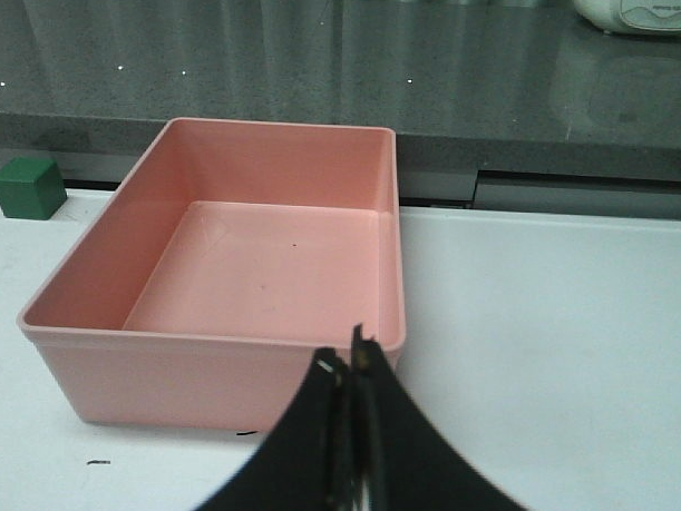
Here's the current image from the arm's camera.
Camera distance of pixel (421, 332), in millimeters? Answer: It's roughly 483 mm from the lens.
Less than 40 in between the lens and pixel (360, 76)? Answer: Yes.
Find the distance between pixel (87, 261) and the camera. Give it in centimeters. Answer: I'd say 41.4 cm.
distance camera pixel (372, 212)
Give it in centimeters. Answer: 62.8 cm from the camera.
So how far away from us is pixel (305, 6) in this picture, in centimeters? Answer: 101.2 cm, roughly.
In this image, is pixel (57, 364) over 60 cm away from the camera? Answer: No.
